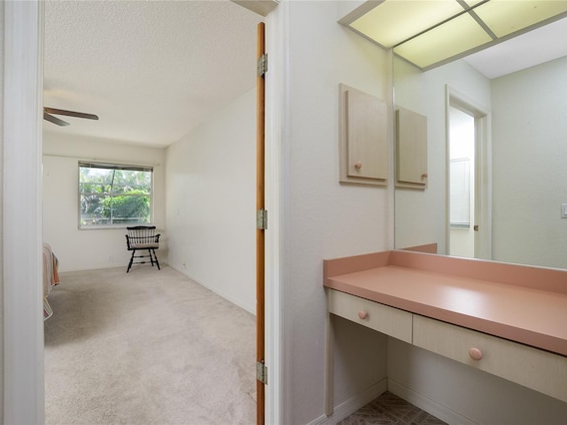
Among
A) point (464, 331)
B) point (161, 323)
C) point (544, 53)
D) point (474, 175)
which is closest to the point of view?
point (464, 331)

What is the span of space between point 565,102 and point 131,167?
6.37 m

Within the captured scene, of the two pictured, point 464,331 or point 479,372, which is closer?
point 464,331

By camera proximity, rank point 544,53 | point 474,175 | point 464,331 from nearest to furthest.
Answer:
1. point 464,331
2. point 544,53
3. point 474,175

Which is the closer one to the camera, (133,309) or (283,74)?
(283,74)

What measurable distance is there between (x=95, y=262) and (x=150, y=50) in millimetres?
4602

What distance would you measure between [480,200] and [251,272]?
2270 millimetres

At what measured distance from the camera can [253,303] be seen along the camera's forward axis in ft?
10.1

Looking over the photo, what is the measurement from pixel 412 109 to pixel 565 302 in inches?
48.2

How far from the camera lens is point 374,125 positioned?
5.31 feet

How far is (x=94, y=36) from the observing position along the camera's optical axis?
2.17 meters

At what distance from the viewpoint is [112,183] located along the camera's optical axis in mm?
5696

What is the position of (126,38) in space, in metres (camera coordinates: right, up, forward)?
(-1.21, 1.34, 2.20)

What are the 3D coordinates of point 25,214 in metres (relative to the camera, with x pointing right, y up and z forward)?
(-0.68, -0.01, 0.76)

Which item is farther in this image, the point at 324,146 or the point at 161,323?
the point at 161,323

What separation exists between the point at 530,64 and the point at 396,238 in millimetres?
1062

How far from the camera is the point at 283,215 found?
1.27 metres

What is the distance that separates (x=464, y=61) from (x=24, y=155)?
192 cm

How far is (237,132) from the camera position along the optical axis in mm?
3349

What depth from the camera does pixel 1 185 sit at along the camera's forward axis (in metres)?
0.73

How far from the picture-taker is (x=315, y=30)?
139cm

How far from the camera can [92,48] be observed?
2.33 metres

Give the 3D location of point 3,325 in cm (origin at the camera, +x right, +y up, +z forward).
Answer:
(-71, -29, 73)
